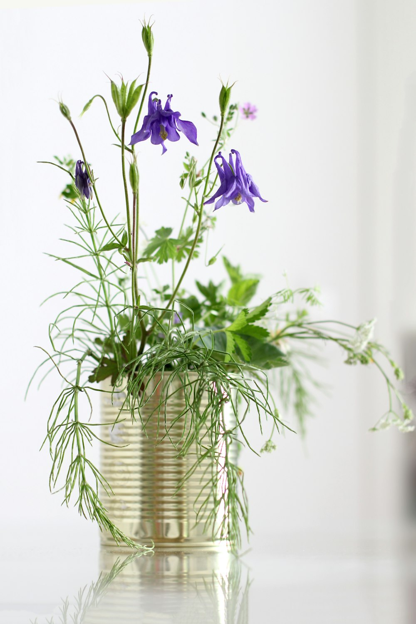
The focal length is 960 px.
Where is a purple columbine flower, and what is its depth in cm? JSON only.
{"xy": [163, 125], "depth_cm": 58.6}
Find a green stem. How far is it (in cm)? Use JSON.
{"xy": [198, 225], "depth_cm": 59.3}
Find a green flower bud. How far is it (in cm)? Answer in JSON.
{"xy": [125, 97], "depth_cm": 56.0}
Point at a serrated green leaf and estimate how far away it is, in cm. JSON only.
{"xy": [266, 354], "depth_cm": 68.2}
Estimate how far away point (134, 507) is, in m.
0.64
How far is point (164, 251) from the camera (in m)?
0.66
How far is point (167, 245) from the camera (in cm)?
66.3
